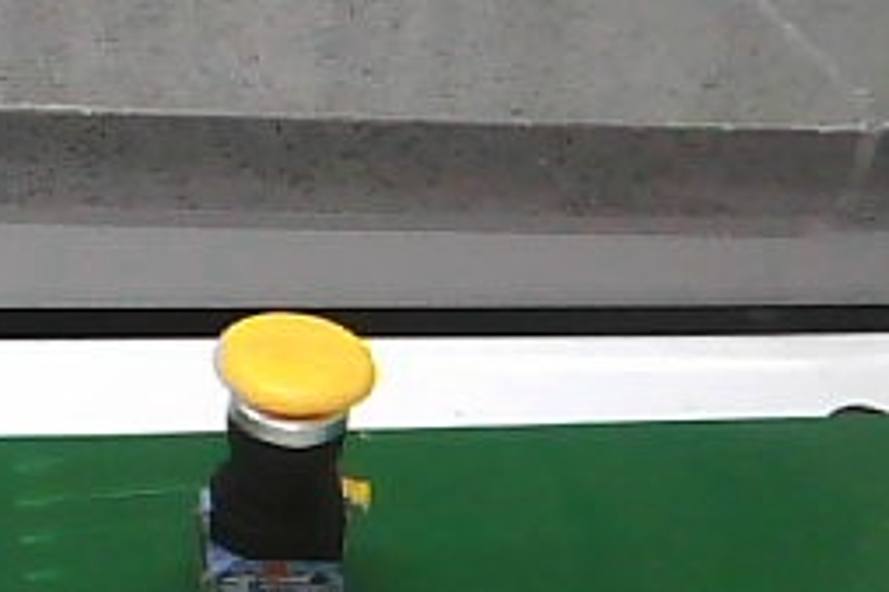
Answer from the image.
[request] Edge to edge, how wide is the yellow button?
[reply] 3.6 cm
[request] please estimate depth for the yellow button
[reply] 39.6 cm, roughly.
